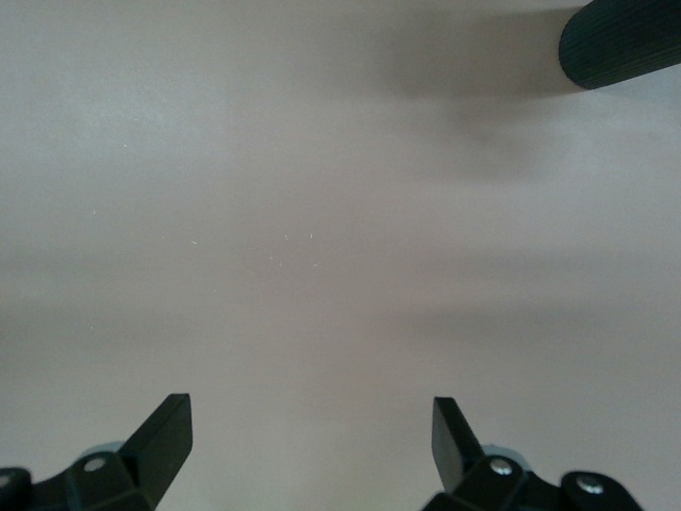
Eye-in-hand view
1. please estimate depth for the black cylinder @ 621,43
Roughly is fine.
15 inches
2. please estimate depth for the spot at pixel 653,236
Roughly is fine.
21 inches
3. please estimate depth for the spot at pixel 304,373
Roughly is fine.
23 inches
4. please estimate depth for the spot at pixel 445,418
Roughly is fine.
5 inches
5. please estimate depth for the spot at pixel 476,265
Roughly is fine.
21 inches
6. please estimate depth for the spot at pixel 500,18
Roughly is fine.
19 inches
